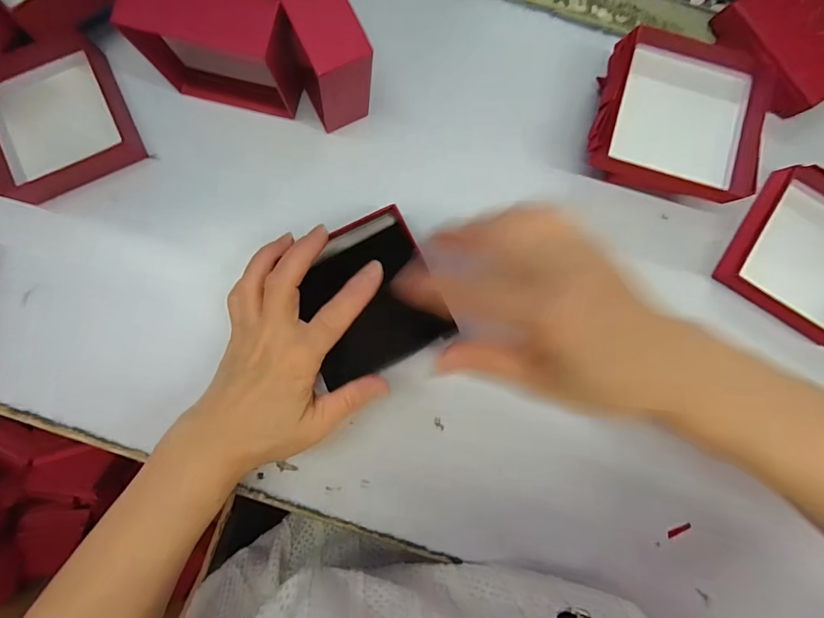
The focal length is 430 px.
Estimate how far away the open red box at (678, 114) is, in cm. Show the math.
Edges: (597, 101), (761, 137)
True span ≈ 11.5 cm
Span in pixels = sqrt((761 - 597)^2 + (137 - 101)^2) = 168 px
Distance = focal length * true span / span in pixels = 430 * 11.5 / 168 = 29.4 cm
